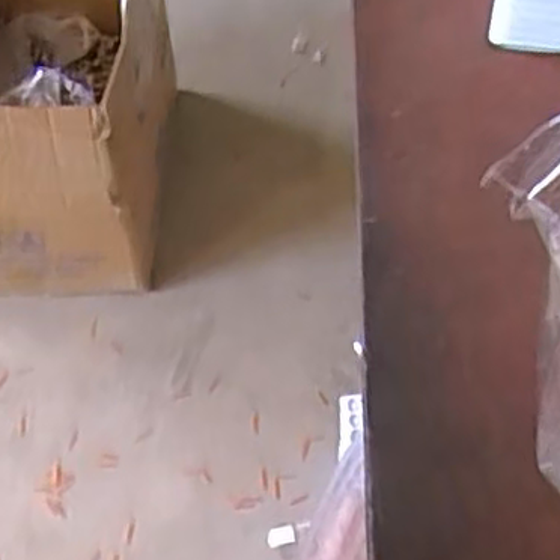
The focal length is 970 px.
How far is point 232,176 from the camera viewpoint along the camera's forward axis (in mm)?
1403

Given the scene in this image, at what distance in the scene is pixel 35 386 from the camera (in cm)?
120.4

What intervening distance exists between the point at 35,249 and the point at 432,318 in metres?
0.839

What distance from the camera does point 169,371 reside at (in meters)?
1.192

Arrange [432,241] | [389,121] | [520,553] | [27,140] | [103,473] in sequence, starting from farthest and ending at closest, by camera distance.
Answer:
[103,473], [27,140], [389,121], [432,241], [520,553]

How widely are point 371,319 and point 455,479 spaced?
0.072 meters

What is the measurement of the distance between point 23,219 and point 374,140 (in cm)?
73.5

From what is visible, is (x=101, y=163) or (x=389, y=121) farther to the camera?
(x=101, y=163)

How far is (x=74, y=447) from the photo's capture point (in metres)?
1.159

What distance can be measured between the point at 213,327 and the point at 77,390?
17.1cm

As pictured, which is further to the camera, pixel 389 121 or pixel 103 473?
pixel 103 473

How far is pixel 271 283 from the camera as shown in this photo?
1.255 meters

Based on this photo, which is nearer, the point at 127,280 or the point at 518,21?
the point at 518,21

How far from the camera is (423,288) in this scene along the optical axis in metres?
0.388

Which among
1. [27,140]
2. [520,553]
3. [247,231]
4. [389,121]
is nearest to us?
[520,553]

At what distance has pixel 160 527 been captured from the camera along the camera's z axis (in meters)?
1.107

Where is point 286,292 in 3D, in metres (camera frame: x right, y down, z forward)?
(0.010, 0.015, 1.239)

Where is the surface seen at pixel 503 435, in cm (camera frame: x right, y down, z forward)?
(8.1, 5.6, 35.3)

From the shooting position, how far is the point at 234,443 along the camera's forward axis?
114.4 centimetres

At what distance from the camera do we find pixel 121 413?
1.169 m

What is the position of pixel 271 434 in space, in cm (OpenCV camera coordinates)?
(-0.7, 17.4, 115.1)

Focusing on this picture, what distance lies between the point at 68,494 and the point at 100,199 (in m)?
0.328

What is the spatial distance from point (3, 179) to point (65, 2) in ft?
1.262
